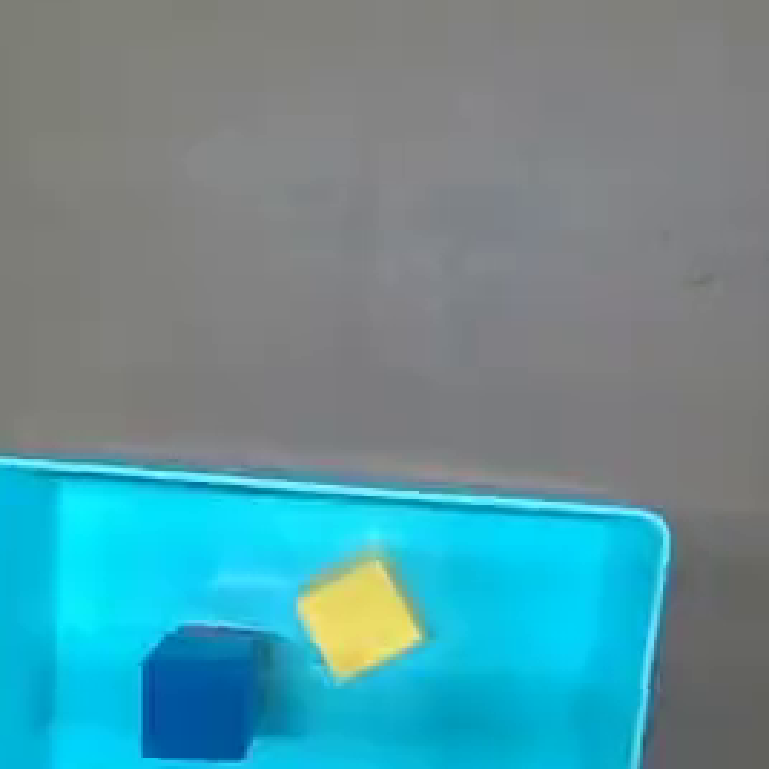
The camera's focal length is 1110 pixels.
Tell me how wide the yellow block located at (360, 618) is. Report lengths in inches.
The width across the yellow block located at (360, 618) works out to 2.2 inches.
How far from the blue block located at (196, 698) is the yellow block located at (360, 618)? Report lengths in inches.
Measured point to point, the yellow block located at (360, 618) and the blue block located at (196, 698) are 3.6 inches apart.
Depth reading at the blue block located at (196, 698)? Report lengths in inches.
From the viewpoint of this photo, the blue block located at (196, 698) is 20.3 inches away.
